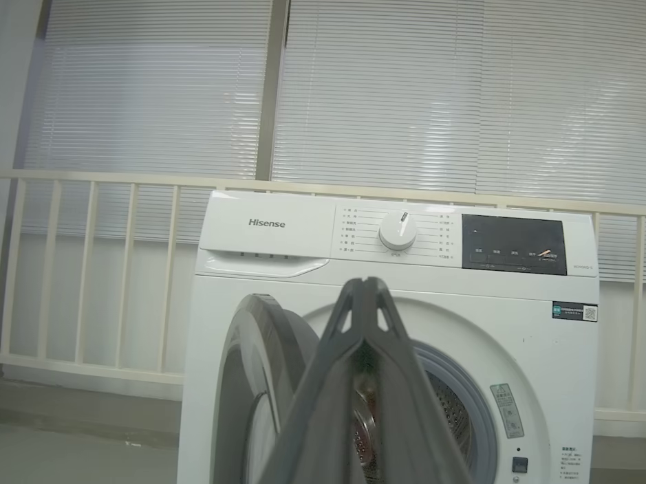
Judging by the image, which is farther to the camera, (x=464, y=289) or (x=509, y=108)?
(x=509, y=108)

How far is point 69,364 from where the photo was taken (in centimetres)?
132.9

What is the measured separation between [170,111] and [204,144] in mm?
223

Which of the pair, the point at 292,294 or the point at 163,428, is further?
the point at 163,428

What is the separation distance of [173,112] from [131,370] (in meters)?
1.062

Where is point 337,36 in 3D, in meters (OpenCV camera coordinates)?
(0.064, -0.876, 1.448)

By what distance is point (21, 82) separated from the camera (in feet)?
5.347

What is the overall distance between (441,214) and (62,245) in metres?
1.561

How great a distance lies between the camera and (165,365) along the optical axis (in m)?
1.336

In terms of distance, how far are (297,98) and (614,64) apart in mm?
1331

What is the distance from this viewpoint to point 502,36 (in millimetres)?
1325

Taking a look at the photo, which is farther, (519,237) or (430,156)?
(430,156)

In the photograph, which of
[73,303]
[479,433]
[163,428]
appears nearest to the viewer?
[479,433]

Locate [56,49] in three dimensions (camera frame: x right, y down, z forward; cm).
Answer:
(-122.8, -89.2, 166.0)

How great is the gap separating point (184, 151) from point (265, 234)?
3.851ft

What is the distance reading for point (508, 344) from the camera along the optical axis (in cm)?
43.1

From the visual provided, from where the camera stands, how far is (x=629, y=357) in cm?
122.0

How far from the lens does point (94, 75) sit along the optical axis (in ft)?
5.282

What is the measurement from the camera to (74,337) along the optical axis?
4.569 feet

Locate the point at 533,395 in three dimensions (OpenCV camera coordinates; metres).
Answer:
(0.295, 0.217, 0.423)

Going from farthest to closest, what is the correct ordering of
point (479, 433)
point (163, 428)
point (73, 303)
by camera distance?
point (73, 303), point (163, 428), point (479, 433)

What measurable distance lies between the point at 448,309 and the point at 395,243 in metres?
0.119

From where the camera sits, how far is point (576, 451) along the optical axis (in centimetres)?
40.3
